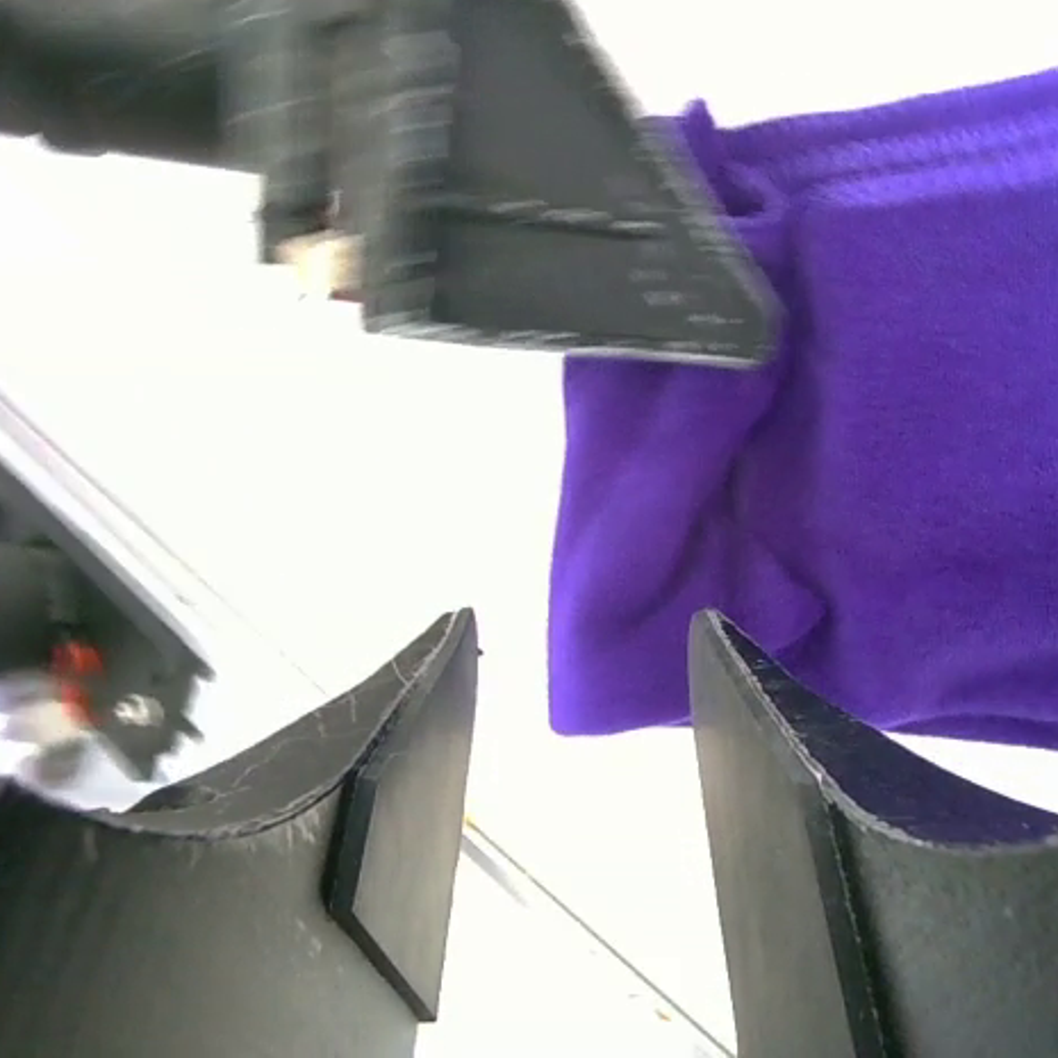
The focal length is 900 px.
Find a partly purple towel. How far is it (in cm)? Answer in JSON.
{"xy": [997, 499], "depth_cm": 18.7}
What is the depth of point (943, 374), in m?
0.190
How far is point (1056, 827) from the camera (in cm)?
6.4
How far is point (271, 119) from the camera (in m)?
0.139
